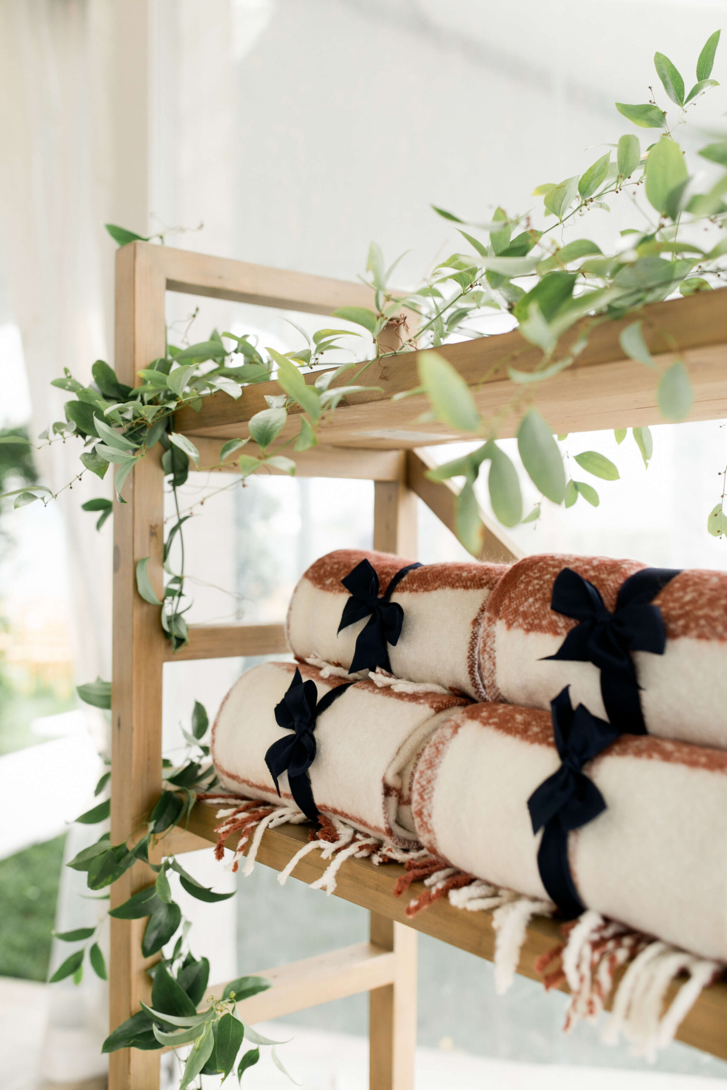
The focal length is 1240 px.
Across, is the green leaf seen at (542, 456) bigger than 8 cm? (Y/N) N.
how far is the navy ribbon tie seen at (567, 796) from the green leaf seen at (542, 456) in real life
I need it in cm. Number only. 33.2
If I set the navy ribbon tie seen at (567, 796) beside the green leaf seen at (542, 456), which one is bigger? navy ribbon tie
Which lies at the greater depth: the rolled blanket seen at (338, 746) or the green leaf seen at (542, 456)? rolled blanket
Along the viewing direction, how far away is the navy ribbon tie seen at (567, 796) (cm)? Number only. 119.3
